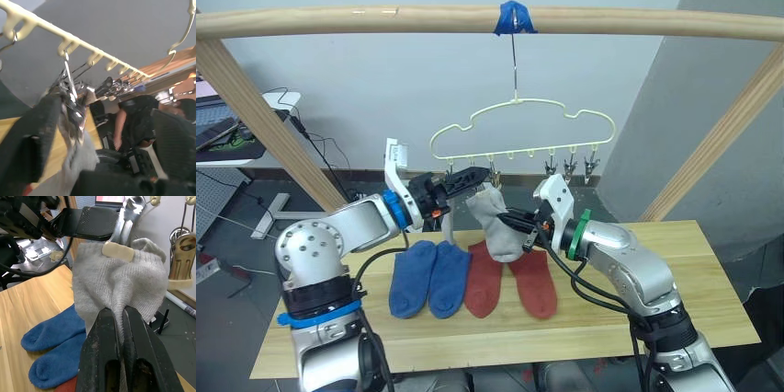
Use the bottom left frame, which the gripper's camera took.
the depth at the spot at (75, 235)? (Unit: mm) Somewhere near 139 millimeters.
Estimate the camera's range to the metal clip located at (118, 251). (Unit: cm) Maybe 10.5 centimeters.
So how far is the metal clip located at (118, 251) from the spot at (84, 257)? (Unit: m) They're about 0.027 meters apart.
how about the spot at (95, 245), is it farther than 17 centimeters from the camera no
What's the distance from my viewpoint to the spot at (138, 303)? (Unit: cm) Approximately 10.4 centimeters.
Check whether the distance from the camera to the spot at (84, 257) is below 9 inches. yes
